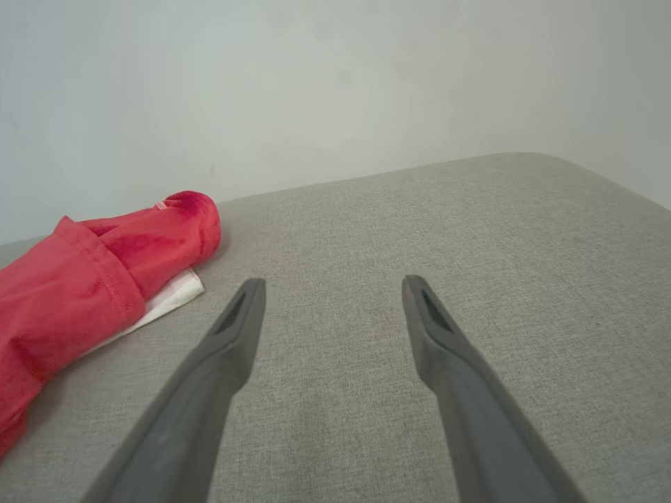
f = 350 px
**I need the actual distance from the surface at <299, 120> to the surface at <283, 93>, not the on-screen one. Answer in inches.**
Looks like 1.8 in.

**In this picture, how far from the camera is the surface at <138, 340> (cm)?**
Roughly 23.2 cm from the viewpoint.

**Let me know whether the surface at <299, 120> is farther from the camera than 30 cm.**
yep

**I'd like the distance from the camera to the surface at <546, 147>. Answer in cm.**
Looks like 60.4 cm.

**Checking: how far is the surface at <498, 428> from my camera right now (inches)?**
About 2.4 in from the camera.

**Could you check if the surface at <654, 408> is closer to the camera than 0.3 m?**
yep

